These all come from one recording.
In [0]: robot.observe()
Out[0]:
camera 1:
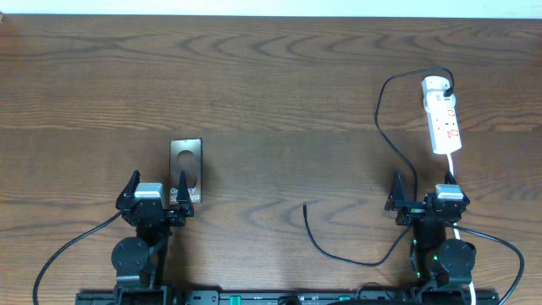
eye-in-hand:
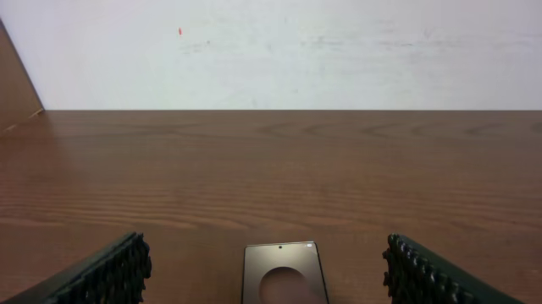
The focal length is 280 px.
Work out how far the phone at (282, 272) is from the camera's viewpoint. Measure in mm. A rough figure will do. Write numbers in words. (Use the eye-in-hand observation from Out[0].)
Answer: Two hundred sixty-seven millimetres.
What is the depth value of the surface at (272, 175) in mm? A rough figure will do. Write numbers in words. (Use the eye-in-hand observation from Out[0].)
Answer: Four hundred twelve millimetres.
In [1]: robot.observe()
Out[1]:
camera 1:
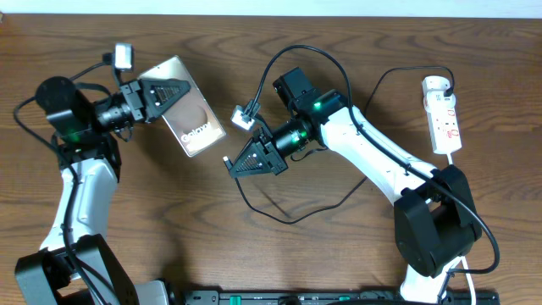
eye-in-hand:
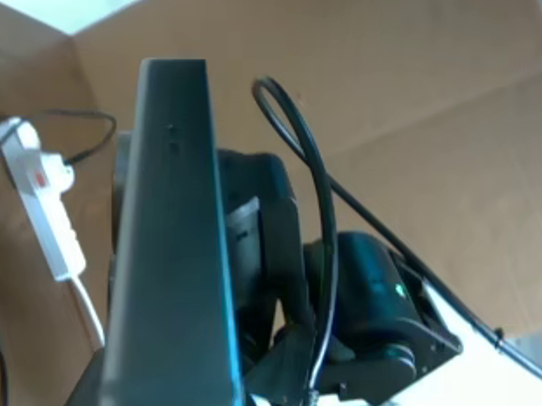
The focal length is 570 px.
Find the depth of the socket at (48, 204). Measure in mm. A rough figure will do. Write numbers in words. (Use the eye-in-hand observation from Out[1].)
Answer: Six hundred fifty-eight millimetres.
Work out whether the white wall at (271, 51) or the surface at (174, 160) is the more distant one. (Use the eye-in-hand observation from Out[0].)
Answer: The white wall at (271, 51).
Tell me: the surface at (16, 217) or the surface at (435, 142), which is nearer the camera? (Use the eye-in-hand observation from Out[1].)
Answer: The surface at (16, 217).
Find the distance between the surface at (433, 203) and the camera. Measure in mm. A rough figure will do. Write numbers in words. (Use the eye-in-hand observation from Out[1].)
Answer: One thousand thirteen millimetres.
